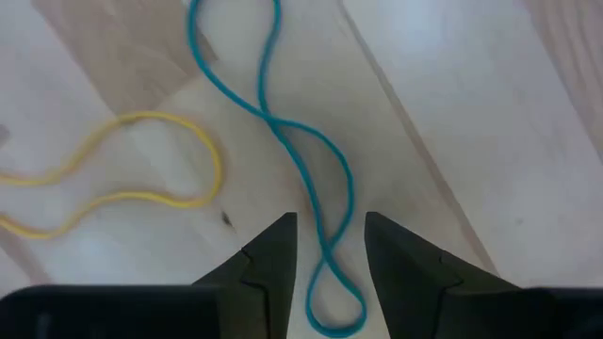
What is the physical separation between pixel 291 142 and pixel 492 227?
0.078 metres

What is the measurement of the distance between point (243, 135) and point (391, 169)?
0.055 meters

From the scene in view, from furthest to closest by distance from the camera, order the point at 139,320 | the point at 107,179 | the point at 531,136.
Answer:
the point at 107,179
the point at 531,136
the point at 139,320

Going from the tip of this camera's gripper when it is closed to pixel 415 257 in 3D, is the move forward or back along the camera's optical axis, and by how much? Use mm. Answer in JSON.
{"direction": "back", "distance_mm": 38}

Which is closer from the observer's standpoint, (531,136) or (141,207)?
(531,136)

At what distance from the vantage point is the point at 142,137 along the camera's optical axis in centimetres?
11.7

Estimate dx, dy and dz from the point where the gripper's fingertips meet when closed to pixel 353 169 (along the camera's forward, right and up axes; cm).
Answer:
(0.1, 0.8, 1.9)

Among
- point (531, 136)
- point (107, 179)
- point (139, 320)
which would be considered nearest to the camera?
point (139, 320)

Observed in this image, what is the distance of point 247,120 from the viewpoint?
111 millimetres

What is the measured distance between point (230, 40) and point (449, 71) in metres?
0.074

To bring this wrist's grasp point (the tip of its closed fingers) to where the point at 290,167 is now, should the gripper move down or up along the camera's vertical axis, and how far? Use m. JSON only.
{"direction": "up", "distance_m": 0.020}

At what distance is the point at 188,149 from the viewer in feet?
0.381

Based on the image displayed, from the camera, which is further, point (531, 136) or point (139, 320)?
point (531, 136)

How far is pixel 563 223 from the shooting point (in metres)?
0.106

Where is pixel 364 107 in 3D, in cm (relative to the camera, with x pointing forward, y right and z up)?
(10.5, 2.1, 2.2)

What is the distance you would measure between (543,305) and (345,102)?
8.0cm

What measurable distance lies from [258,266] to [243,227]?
0.187ft

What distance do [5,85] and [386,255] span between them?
0.508 ft

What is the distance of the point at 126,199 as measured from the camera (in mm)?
125

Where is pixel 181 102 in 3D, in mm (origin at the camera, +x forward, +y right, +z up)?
(112, -44, 25)

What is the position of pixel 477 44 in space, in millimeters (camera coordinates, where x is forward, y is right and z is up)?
(96, 55, 40)

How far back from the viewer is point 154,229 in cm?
12.7

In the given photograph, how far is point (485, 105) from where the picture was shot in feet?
0.327

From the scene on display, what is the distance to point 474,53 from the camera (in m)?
0.096

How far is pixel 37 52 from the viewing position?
11.4 centimetres

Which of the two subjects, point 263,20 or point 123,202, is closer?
point 263,20

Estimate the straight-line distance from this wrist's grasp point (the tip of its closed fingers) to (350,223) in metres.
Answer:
0.010
